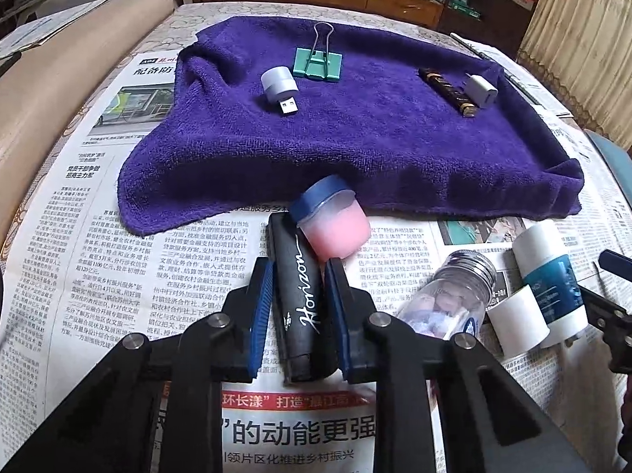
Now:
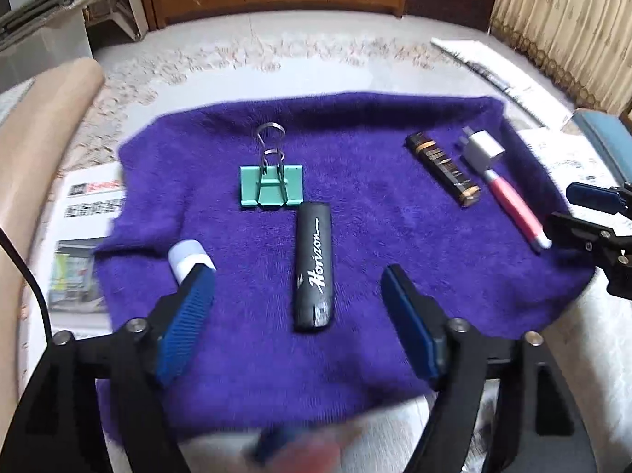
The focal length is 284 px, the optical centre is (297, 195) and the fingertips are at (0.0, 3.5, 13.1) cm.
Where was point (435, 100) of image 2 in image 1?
[444, 50]
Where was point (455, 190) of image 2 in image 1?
[455, 103]
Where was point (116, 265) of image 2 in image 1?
[200, 61]
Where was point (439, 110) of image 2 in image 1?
[446, 57]
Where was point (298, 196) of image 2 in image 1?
[336, 75]
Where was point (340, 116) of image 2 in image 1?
[371, 43]
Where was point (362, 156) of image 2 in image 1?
[384, 72]
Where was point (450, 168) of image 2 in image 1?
[452, 90]
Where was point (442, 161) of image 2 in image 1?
[446, 84]
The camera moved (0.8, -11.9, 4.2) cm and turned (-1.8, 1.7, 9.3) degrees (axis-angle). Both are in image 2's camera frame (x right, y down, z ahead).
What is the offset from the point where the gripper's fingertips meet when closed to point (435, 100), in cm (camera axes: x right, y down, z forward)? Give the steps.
Same point in image 1: (444, 50)
Lens distortion: too large to triangulate
Estimated depth ≈ 23.0 cm
Right of the camera ≈ 12.8 cm
Down from the camera ≈ -8.8 cm
From the fingertips = (right, down, depth) − fingertips = (12.8, -8.8, 23.0) − (0.0, 3.5, 13.1) = (12.8, -12.3, 9.9) cm
Between the fingers? no
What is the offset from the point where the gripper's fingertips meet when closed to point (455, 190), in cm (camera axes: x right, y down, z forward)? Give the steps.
Same point in image 1: (455, 103)
Lens distortion: too large to triangulate
Estimated depth ≈ 19.7 cm
Right of the camera ≈ 12.3 cm
Down from the camera ≈ -0.4 cm
From the fingertips = (right, down, depth) − fingertips = (12.3, -0.4, 19.7) − (0.0, 3.5, 13.1) = (12.3, -3.9, 6.6) cm
Between the fingers? no
